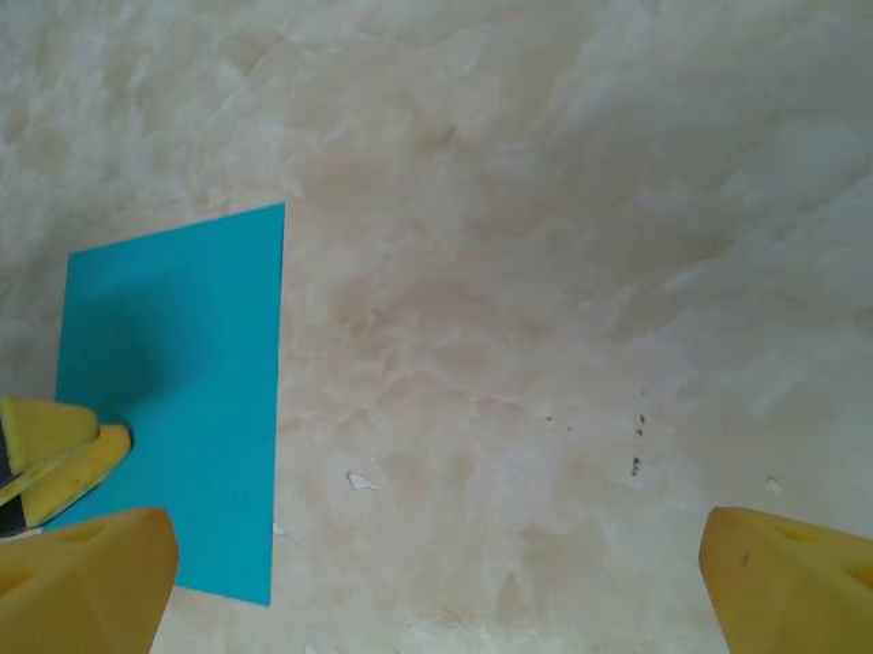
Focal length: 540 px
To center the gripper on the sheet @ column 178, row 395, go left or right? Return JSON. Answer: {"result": "left"}
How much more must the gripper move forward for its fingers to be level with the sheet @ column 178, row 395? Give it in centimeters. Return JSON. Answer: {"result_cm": 18.1}
